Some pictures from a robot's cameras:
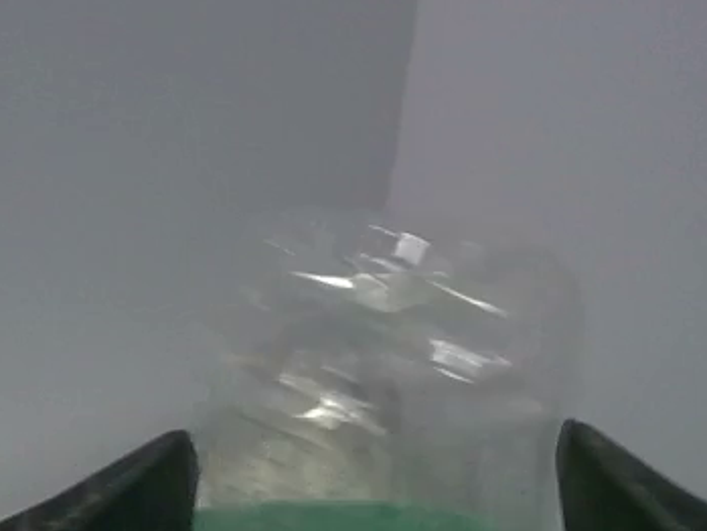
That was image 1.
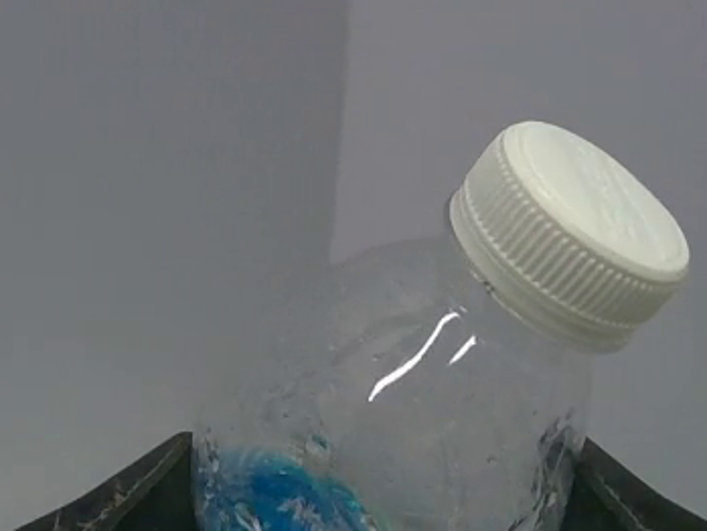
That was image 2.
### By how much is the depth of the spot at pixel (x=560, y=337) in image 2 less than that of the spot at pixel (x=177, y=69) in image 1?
33.1 cm.

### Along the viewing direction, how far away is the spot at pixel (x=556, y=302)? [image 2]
11.0 cm.

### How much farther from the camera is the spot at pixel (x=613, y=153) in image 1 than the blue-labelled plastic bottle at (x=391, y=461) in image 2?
29.7 cm.

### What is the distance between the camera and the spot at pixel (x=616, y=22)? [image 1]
39.3 cm.

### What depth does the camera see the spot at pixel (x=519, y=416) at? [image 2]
11.9 cm.

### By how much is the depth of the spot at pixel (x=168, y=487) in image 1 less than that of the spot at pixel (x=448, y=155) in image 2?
39.5 cm.

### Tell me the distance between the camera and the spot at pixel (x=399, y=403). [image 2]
11.8 cm.

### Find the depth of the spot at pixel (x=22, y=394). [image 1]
50.9 cm.

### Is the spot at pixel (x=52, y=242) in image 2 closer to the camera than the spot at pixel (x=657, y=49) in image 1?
Nope.

